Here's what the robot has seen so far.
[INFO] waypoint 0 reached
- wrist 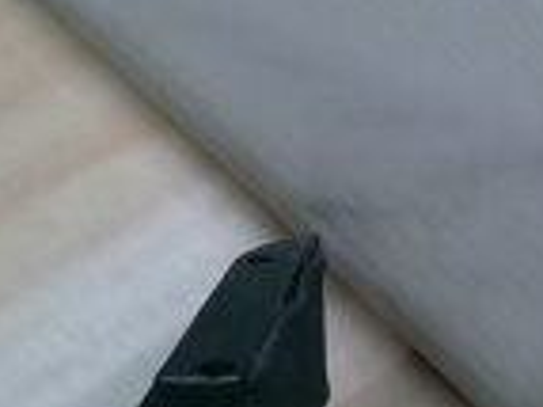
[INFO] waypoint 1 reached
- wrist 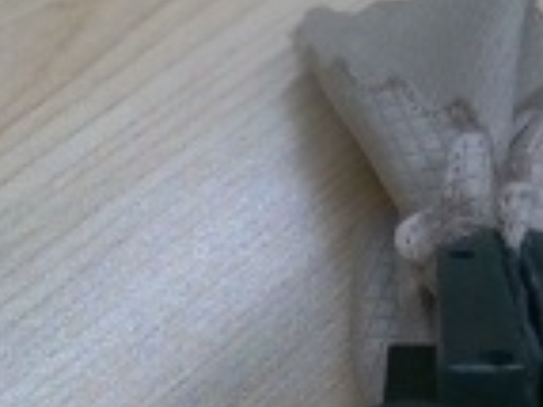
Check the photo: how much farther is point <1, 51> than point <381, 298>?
3 centimeters

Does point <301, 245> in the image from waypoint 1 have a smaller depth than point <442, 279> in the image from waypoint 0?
no

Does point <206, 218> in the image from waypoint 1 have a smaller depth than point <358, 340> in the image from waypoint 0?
no

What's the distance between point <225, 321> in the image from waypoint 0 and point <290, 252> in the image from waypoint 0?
2 centimeters

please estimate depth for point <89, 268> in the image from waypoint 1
15 centimeters

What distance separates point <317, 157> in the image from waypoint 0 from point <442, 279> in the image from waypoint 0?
3 centimeters

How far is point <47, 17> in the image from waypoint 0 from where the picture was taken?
16 centimeters

